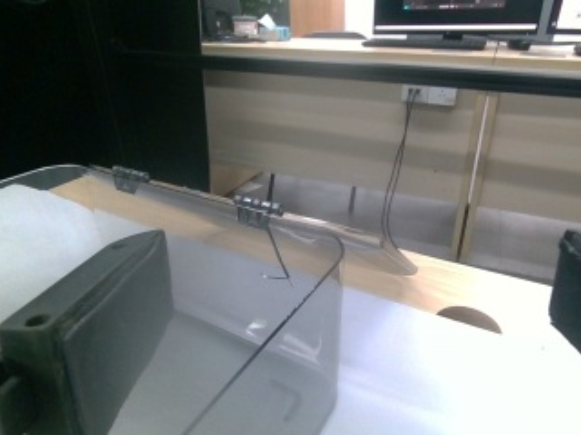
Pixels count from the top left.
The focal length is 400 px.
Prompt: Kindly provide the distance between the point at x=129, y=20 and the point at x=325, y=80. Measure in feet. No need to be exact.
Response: 2

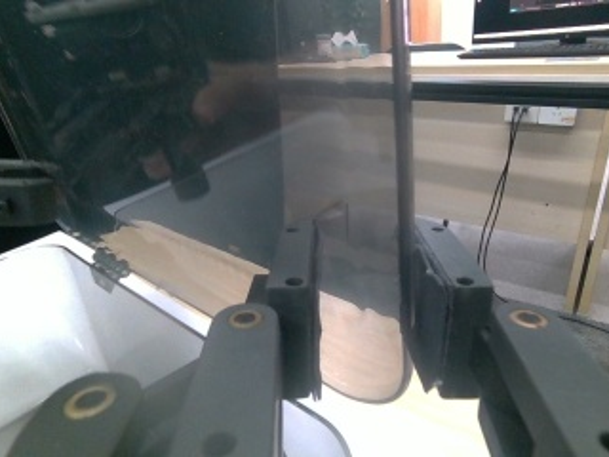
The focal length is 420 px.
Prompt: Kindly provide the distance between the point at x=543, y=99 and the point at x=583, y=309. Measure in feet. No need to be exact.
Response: 3

